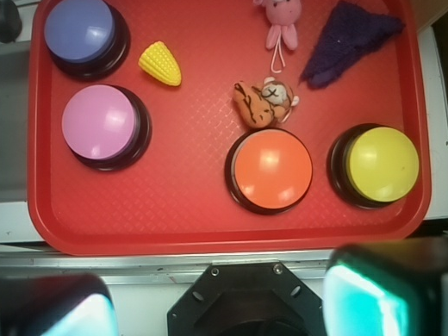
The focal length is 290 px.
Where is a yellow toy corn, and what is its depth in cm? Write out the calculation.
Position in the image: (159, 63)
Endpoints: (146, 49), (180, 83)
Apparent size = sqrt((180 - 146)^2 + (83 - 49)^2) = 48 px
Real size ≈ 4.6 cm
Distance from the camera = focal length * real size / apparent size = 290 * 4.6 / 48 = 27.8 cm
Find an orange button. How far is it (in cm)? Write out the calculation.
Position in the image: (270, 169)
Endpoints: (266, 130), (279, 208)
Apparent size = sqrt((279 - 266)^2 + (208 - 130)^2) = 79 px
Real size ≈ 7.2 cm
Distance from the camera = focal length * real size / apparent size = 290 * 7.2 / 79 = 26.4 cm
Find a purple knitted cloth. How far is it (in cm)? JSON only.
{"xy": [348, 38], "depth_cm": 27.5}
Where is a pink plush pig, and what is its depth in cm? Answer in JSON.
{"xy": [277, 7], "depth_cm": 27.3}
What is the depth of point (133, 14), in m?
0.291
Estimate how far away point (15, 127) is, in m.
0.286
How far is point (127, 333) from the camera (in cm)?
28.0
